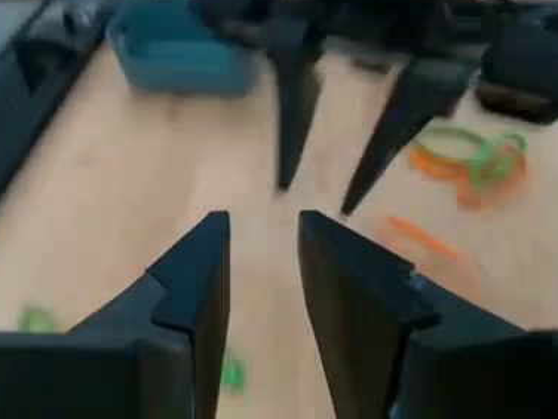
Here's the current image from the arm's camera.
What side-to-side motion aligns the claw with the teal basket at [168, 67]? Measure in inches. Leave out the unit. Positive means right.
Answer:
-2.6
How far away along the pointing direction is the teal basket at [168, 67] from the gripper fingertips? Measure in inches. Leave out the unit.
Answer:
14.6
